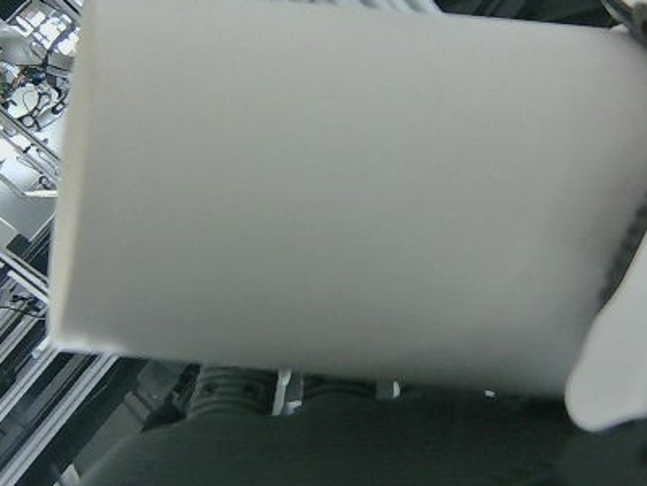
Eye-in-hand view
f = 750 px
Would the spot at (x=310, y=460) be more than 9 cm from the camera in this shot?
Yep.
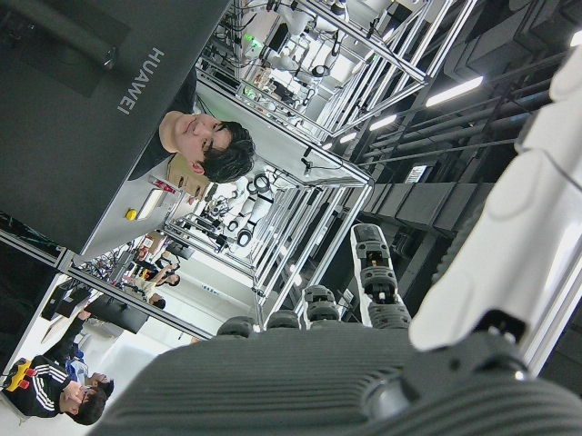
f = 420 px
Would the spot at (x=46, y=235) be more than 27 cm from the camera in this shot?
Yep.
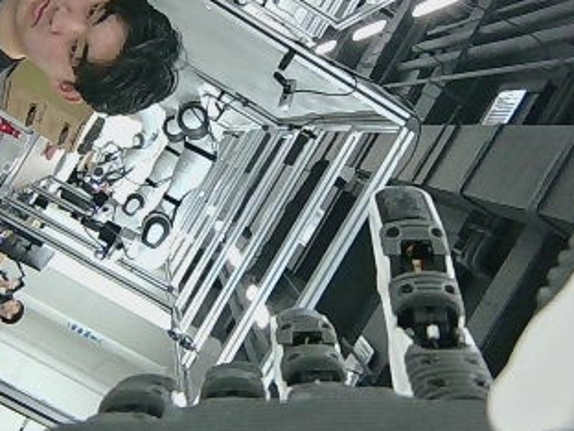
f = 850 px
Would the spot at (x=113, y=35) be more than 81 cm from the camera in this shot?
Yep.
